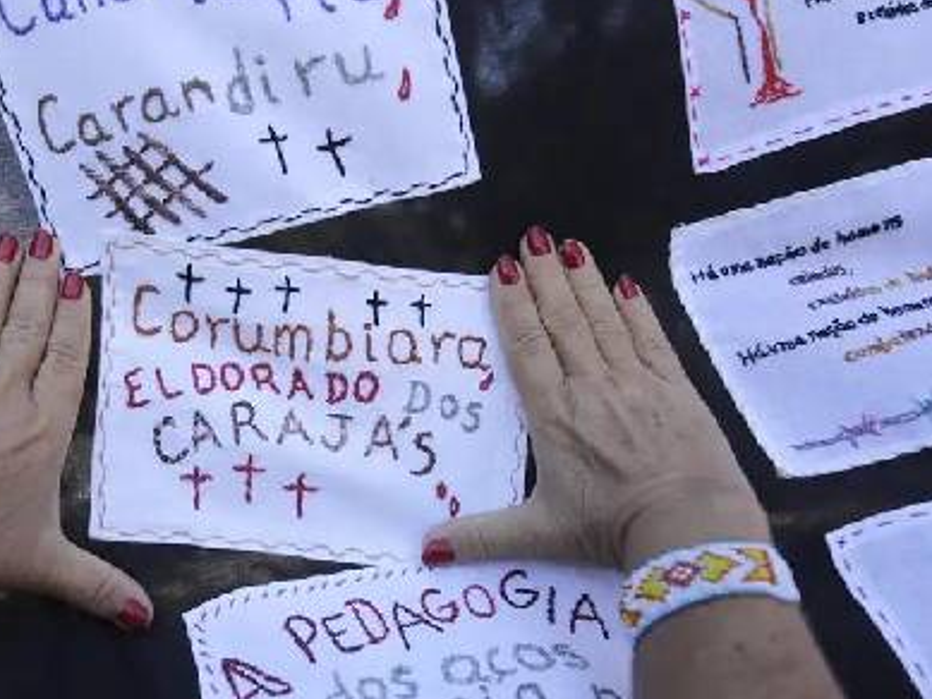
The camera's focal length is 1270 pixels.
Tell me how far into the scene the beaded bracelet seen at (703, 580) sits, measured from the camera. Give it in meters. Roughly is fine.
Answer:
0.46 meters
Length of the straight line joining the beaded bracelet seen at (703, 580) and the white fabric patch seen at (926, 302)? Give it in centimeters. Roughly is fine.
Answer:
20 centimeters
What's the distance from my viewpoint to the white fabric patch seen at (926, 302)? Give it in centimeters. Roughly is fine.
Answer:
57 centimeters
